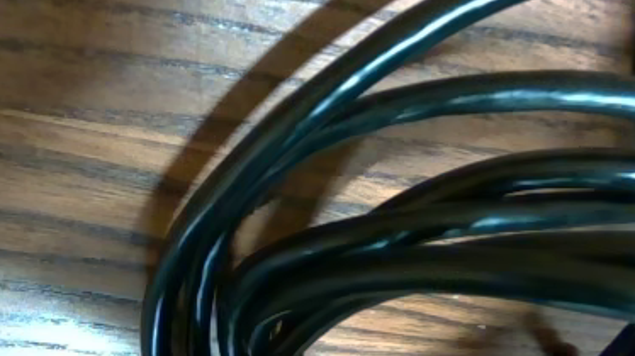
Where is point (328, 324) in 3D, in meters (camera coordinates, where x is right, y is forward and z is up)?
(0.002, 0.086, -0.023)

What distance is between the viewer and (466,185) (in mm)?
82

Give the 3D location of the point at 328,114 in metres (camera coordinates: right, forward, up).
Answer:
(0.001, 0.076, 0.008)

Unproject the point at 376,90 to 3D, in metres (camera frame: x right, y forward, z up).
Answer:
(0.008, 0.081, 0.012)

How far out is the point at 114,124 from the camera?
7.2 centimetres

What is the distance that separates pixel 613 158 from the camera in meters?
0.082

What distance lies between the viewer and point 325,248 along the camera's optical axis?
7.9 cm

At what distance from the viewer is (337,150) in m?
0.084

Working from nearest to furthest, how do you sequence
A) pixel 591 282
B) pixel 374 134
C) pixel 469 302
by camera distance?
pixel 591 282
pixel 374 134
pixel 469 302

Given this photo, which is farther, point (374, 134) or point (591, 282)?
point (374, 134)

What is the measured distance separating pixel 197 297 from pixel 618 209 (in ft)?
0.201

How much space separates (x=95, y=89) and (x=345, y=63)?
0.033 m

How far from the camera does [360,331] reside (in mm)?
105

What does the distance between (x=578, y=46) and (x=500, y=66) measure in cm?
1.3

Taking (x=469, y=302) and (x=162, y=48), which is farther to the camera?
(x=469, y=302)

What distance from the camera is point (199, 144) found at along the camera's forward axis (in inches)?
3.04

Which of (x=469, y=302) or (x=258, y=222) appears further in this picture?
(x=469, y=302)

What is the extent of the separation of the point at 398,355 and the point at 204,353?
0.043 metres

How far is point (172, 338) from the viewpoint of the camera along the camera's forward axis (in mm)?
88

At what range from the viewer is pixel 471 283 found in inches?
2.75

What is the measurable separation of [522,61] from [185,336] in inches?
2.64

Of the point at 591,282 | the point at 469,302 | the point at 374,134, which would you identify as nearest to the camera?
the point at 591,282

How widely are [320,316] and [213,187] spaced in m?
0.026
